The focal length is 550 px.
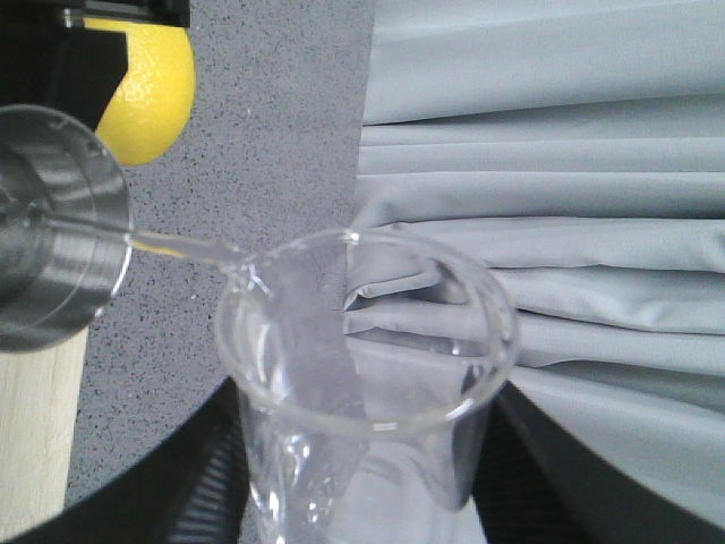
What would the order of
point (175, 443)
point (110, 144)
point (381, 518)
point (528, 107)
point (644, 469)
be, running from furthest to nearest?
point (528, 107) → point (644, 469) → point (110, 144) → point (381, 518) → point (175, 443)

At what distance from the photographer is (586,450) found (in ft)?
0.267

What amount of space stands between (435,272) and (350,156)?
18.41 inches

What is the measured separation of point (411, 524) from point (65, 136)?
0.337 feet

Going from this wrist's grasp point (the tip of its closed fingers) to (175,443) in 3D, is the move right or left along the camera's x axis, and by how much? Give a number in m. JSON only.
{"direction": "left", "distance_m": 0.030}

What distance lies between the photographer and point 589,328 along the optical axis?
48.4 cm

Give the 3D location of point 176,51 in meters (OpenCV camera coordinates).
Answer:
(-0.086, -0.094, 0.251)

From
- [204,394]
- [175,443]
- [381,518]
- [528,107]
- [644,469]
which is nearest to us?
[175,443]

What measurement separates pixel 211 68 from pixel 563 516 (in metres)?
0.383

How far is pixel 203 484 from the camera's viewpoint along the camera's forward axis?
79mm

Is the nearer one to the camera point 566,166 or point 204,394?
point 204,394

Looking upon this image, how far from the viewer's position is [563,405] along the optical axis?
1.622ft

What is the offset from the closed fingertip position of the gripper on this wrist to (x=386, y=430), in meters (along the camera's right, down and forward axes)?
(0.002, -0.009, -0.041)

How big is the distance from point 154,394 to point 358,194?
31.3 centimetres

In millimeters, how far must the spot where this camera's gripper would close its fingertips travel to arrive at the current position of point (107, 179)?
74

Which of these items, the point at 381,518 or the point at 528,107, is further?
the point at 528,107

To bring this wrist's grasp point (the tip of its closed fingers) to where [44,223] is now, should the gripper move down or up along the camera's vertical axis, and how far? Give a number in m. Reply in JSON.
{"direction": "up", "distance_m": 0.039}

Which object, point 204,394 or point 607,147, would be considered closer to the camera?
point 204,394

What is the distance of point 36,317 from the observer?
0.111m

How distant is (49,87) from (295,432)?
0.282ft

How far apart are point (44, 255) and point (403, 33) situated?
21.75 inches

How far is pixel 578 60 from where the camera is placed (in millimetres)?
519

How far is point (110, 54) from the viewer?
0.124 metres

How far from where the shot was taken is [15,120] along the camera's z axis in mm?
99

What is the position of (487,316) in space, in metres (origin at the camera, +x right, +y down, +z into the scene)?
(0.091, 0.042, 0.417)

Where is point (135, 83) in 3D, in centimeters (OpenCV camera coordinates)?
(-9.6, -7.3, 23.1)

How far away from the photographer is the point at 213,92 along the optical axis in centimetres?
39.1
